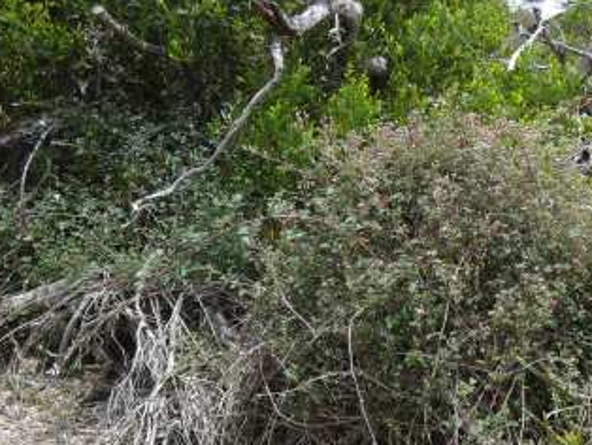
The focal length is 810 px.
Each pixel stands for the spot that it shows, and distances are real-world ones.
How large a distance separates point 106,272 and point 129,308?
23 centimetres

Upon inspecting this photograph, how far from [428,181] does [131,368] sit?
5.13ft

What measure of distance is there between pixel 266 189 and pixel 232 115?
16.5 inches

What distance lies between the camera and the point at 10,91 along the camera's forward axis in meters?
4.56

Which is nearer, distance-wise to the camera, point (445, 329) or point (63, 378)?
point (445, 329)

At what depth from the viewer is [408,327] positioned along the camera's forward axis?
262cm

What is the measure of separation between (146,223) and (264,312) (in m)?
1.33

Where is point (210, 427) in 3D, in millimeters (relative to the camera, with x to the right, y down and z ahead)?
(-314, 766, 3045)

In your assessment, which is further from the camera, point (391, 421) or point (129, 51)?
point (129, 51)

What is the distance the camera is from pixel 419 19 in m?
4.39

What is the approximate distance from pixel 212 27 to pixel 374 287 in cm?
207

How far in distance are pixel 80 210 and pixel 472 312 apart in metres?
2.21

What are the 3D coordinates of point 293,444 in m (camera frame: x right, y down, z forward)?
(-0.01, 0.80, 2.88)

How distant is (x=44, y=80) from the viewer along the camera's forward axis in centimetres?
455

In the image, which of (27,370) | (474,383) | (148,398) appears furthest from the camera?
(27,370)

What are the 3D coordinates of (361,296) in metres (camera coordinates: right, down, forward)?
(0.22, 0.25, 2.67)

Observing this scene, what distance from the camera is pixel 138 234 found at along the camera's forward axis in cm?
409

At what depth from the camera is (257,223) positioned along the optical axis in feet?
11.6

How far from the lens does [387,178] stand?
9.69 ft

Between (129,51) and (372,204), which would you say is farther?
(129,51)

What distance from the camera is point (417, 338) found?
8.33 ft

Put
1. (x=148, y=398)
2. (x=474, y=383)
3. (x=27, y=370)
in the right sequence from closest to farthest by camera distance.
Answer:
1. (x=474, y=383)
2. (x=148, y=398)
3. (x=27, y=370)

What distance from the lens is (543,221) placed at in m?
2.69
